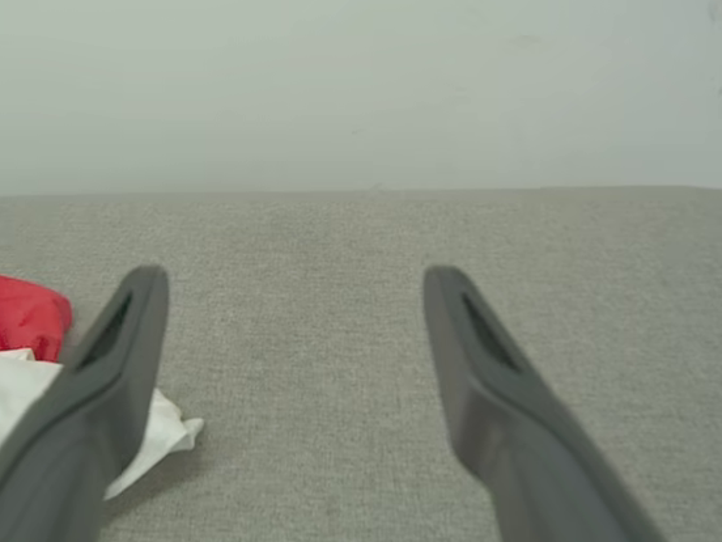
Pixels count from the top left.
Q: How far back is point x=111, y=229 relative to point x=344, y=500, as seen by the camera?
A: 18.3 centimetres
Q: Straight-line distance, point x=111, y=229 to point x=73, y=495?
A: 41.4 centimetres
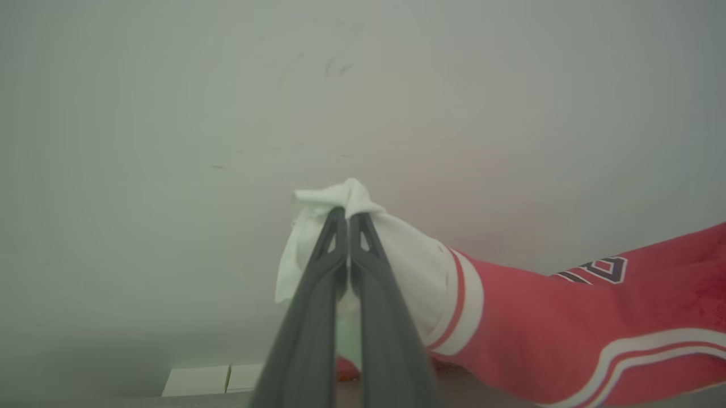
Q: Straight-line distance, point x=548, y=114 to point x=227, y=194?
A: 33.7 centimetres
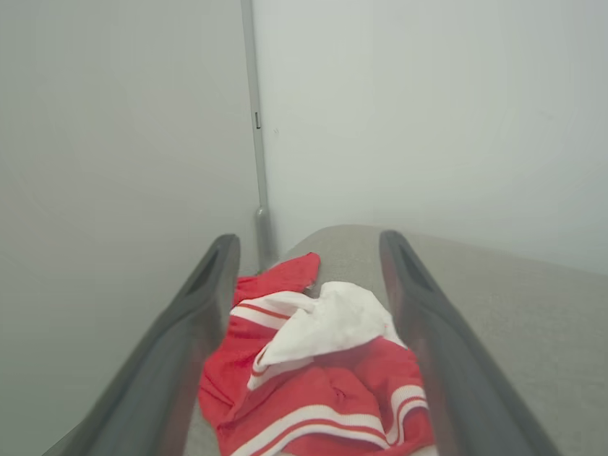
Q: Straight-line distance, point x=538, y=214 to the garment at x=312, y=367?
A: 52.4 centimetres
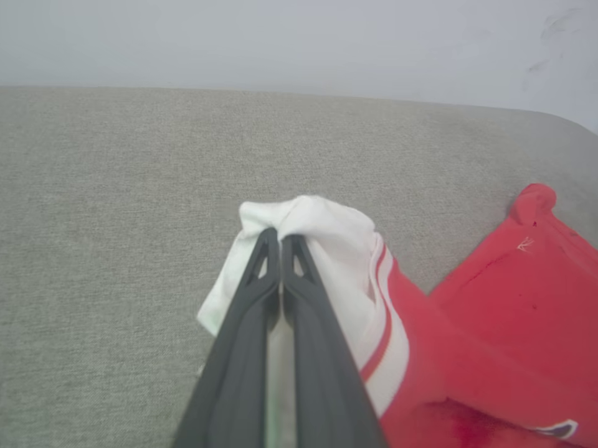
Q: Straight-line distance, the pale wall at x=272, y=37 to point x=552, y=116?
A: 49.9 centimetres
